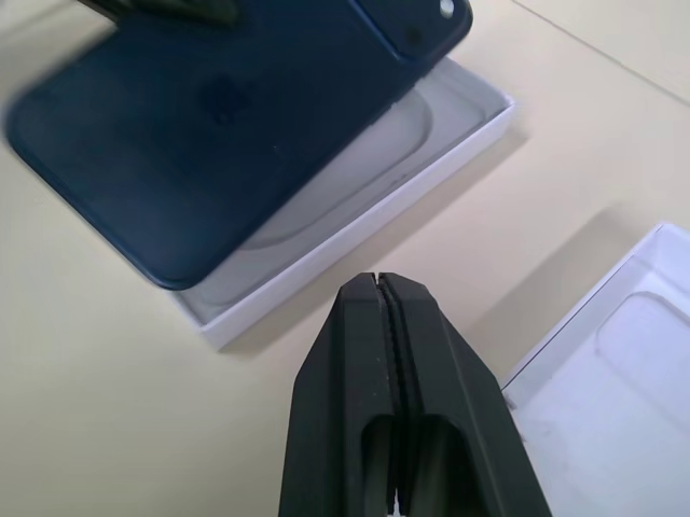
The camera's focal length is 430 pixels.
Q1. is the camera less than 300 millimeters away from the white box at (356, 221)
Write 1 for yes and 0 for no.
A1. 1

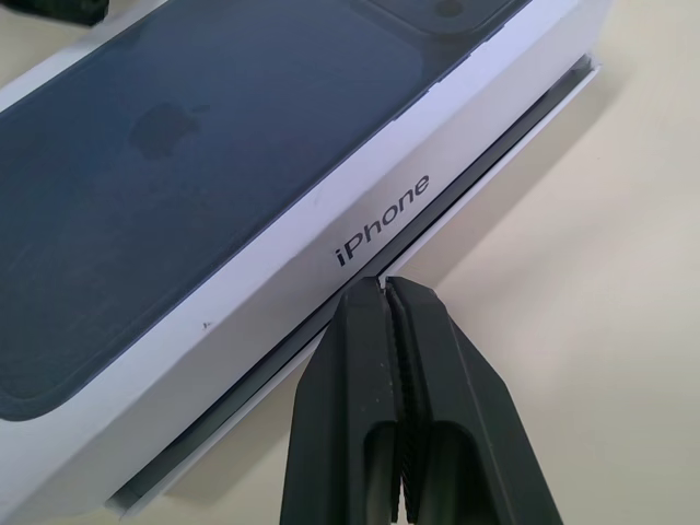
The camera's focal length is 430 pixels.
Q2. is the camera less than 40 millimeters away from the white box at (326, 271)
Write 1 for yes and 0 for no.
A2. 0

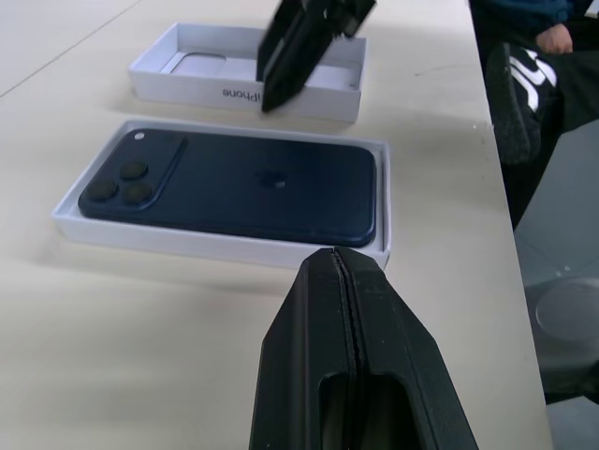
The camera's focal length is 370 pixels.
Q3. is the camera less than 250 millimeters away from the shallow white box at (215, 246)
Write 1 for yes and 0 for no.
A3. 1

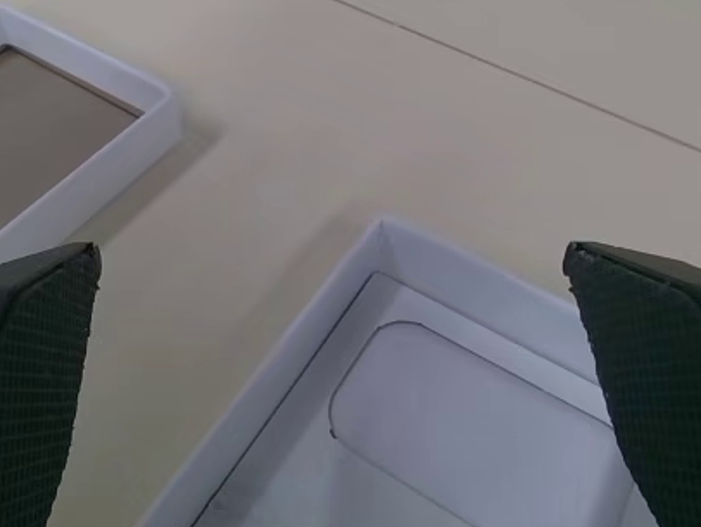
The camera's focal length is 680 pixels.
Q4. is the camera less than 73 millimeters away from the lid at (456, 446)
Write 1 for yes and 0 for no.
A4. 0

